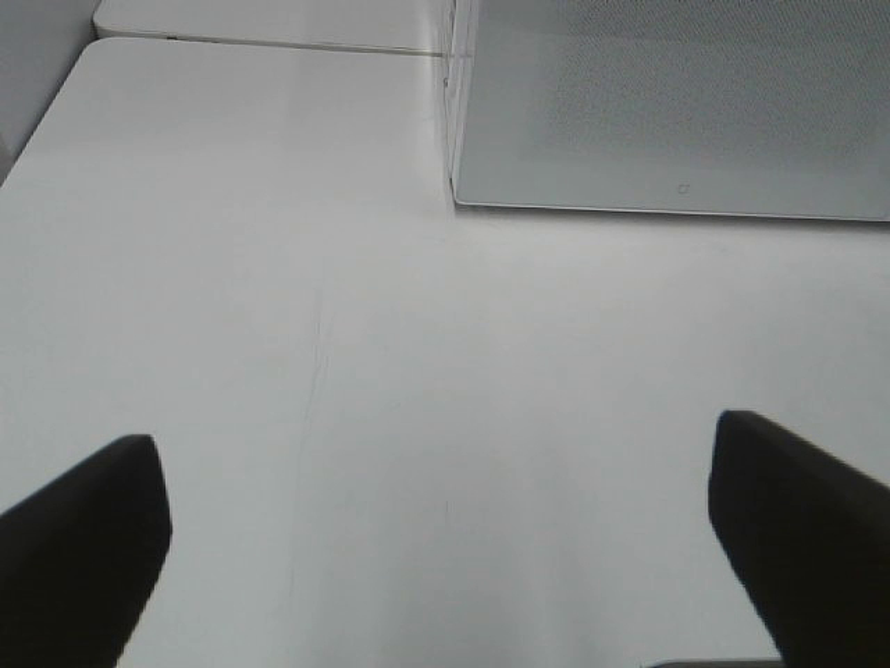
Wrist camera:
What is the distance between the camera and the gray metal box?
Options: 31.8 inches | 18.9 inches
18.9 inches

